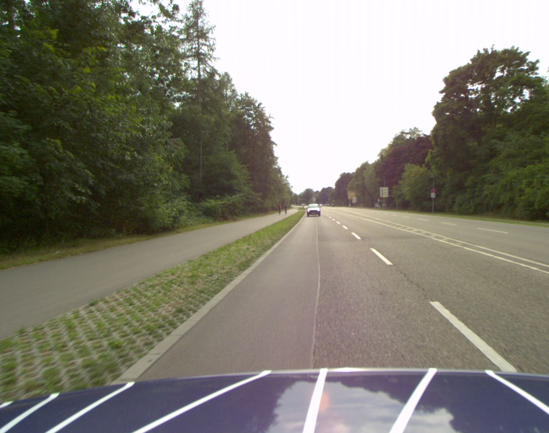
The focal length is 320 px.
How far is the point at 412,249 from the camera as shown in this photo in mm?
9990

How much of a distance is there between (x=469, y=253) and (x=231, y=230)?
1500cm

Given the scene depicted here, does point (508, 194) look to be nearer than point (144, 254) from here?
No

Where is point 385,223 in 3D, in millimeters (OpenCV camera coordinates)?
(7857, 526, 21519)

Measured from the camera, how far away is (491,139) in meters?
28.7

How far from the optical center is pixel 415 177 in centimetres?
4545

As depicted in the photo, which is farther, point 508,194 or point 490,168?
point 490,168

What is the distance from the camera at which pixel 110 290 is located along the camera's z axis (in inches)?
282

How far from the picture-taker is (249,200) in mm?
45786

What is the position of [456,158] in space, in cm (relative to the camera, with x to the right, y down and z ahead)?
(2246, -715, 3621)

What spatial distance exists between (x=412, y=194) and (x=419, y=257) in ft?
154

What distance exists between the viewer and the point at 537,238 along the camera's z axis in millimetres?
11154

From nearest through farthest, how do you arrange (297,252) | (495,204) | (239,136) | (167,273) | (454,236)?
(167,273) → (297,252) → (454,236) → (495,204) → (239,136)

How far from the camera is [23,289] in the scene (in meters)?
7.56

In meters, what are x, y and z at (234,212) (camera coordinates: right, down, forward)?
(-3.64, -0.42, 33.28)

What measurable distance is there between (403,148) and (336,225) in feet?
195

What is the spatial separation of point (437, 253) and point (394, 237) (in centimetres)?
443

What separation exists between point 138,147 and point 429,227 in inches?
625

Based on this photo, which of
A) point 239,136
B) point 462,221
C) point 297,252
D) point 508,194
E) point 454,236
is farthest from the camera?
point 239,136

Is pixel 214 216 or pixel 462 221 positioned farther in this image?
pixel 214 216

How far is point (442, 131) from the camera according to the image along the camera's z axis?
33335 millimetres

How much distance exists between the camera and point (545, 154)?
83.0ft

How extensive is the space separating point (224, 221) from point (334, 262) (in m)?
21.2
